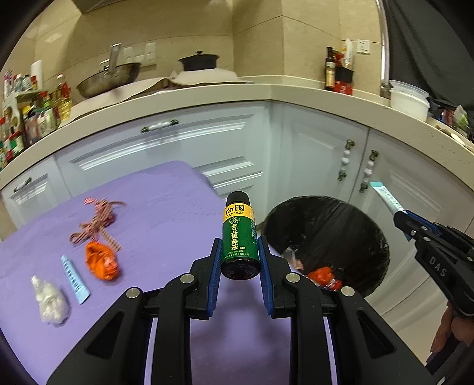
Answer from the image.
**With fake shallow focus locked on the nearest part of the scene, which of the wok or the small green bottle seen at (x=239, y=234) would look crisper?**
The small green bottle.

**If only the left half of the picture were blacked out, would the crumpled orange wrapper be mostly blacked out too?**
Yes.

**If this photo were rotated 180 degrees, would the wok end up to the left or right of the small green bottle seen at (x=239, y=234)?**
Right.

